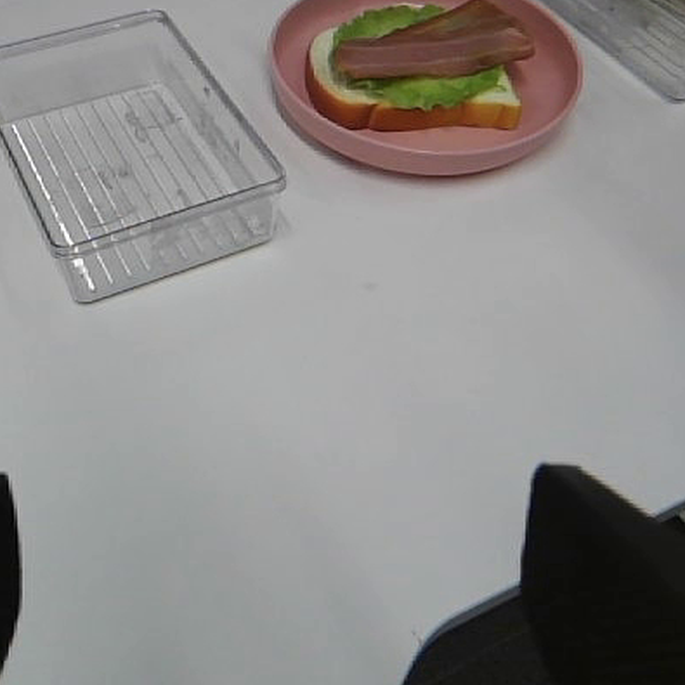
1. will need to grip the sandwich @ (x=404, y=65), how wide is it
Around 5.3 inches, I'd say.
2. What's the distance to the pinched strip @ (x=474, y=37) from the camera position?
22.5 inches, roughly.
3. what length is the pinched strip @ (x=474, y=37)
Probably 5.0 inches.
4. the depth at the plate?
Its depth is about 23.1 inches.
